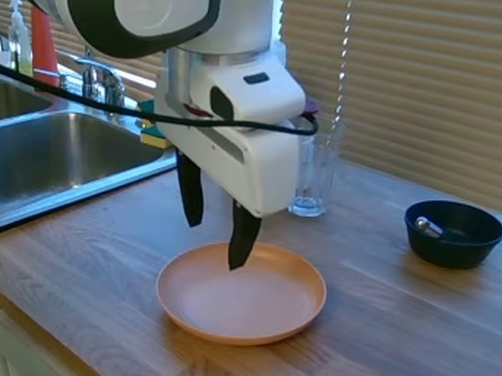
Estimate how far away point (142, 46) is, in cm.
39.1
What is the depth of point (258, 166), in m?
0.449
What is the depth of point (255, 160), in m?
0.448
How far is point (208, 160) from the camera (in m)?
0.530
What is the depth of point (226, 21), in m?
0.428
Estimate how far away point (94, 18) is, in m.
0.372
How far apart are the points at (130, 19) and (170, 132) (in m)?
0.212
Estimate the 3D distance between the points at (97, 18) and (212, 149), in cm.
17.4
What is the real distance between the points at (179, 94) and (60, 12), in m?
0.120
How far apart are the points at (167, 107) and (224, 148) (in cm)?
10.8
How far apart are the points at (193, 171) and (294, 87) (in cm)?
17.0
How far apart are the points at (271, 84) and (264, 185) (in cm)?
7.8
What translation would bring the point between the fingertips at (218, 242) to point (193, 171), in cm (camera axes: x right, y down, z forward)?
-2.6, -7.2, -1.8
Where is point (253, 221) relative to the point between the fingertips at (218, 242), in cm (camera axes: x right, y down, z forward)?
3.1, -1.7, -7.8
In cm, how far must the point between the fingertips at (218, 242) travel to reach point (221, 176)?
11.0
